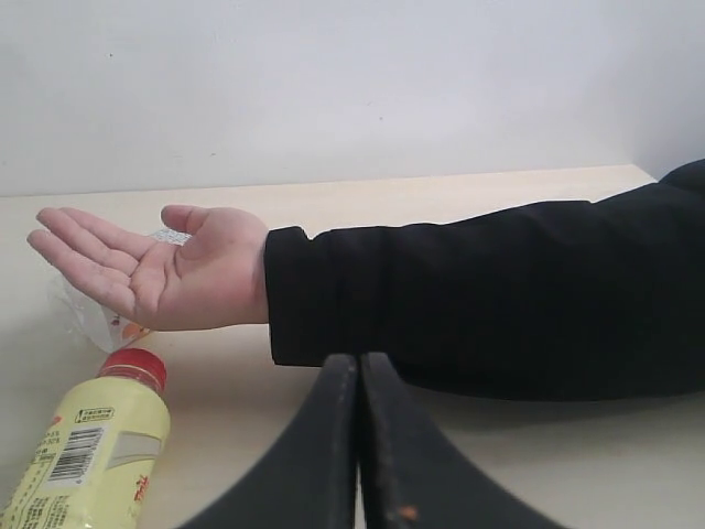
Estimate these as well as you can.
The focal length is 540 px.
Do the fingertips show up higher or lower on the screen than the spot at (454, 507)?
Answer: higher
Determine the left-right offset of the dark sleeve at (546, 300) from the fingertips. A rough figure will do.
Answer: 10 cm to the right
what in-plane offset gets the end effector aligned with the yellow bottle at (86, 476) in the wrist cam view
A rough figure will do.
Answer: 12 cm to the left, 12 cm down
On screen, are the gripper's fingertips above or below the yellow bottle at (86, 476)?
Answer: above
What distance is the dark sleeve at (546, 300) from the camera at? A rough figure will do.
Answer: approximately 29 cm
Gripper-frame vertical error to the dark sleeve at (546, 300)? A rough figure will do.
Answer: 5 cm down
